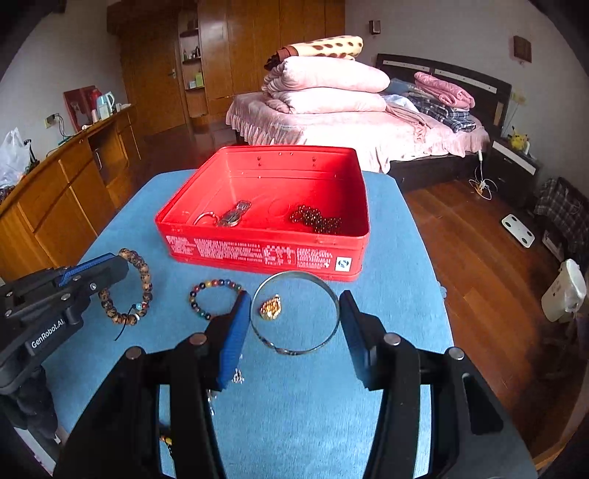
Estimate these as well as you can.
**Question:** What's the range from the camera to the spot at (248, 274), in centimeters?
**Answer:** 25.8

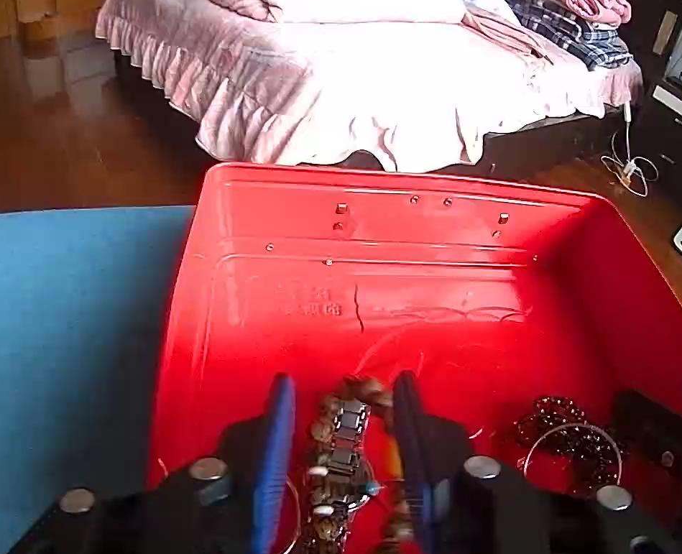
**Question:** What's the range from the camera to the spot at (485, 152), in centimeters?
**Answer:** 110.1

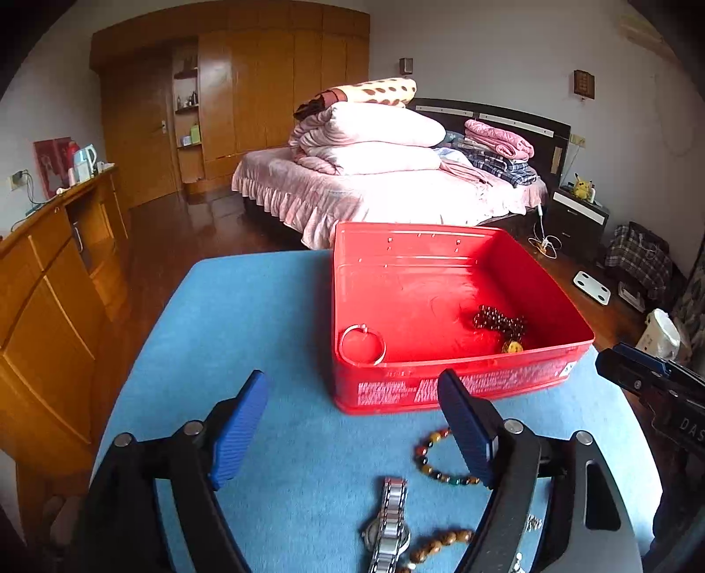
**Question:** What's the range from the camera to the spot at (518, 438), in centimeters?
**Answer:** 6.0

